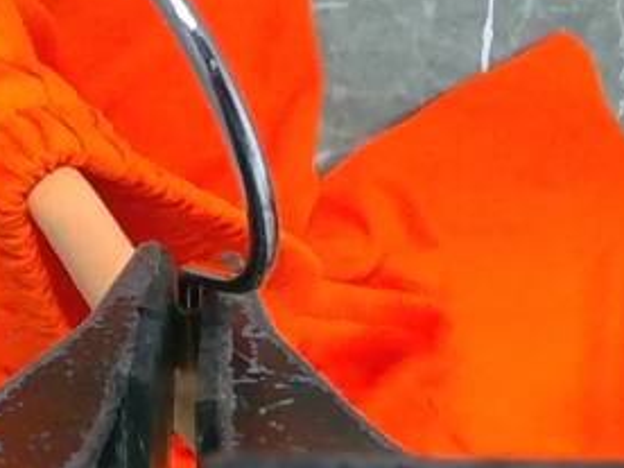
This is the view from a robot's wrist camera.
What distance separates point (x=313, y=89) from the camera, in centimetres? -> 45.0cm
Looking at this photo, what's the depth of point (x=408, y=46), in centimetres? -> 49.3cm
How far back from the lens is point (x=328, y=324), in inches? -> 16.8in
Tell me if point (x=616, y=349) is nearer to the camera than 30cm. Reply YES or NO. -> NO
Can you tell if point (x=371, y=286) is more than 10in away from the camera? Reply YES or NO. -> YES
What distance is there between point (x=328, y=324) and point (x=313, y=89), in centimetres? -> 10.8cm
